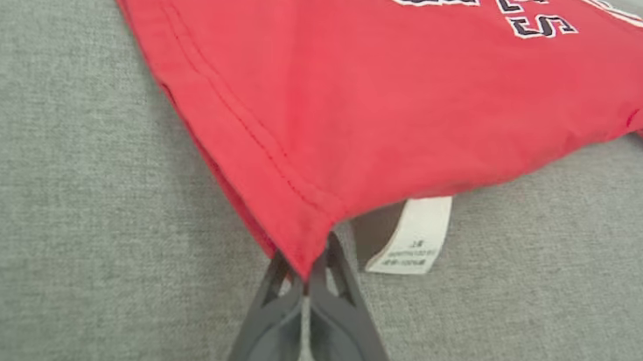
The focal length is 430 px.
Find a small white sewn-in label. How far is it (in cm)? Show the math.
Position in the image: (411, 237)
Endpoints: (393, 274), (442, 197)
Size in pixels = sqrt((442 - 393)^2 + (274 - 197)^2) = 91 px
Actual size ≈ 3.1 cm
Depth = focal length * actual size / size in pixels = 430 * 3.1 / 91 = 14.6 cm
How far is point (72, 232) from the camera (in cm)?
11.6
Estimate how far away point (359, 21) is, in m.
0.189
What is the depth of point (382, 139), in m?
0.150
